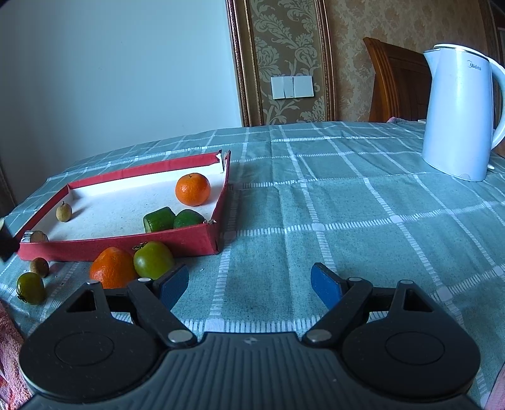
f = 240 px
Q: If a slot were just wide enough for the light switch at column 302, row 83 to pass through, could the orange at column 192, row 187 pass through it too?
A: yes
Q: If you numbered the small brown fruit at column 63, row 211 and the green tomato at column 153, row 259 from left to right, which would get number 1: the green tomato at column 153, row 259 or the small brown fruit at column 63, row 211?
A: the small brown fruit
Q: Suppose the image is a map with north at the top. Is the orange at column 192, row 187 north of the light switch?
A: no
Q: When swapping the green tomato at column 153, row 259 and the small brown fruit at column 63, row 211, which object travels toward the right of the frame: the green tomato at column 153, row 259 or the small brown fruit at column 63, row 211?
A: the small brown fruit
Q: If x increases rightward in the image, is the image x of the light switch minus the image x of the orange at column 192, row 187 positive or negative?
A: positive
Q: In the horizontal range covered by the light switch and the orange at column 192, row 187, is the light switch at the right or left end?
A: right
